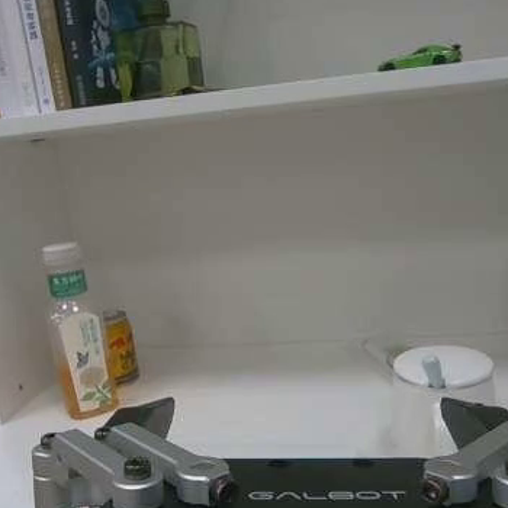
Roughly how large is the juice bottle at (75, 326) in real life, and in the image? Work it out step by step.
Physical span ≈ 20.5 cm
Edges: (59, 243), (93, 416)
Apparent span = √((93 - 59)² + (416 - 243)²) = 176 px
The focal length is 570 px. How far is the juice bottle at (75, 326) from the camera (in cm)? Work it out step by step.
Distance from the camera = focal length · physical span / apparent span = 570 · 20.5 / 176 = 66.4 cm
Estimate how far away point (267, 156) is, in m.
0.781
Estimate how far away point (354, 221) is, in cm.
78.6
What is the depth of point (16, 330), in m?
0.716
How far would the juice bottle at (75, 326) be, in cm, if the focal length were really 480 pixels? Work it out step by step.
Distance from the camera = focal length · physical span / apparent span = 480 · 20.5 / 176 = 55.9 cm
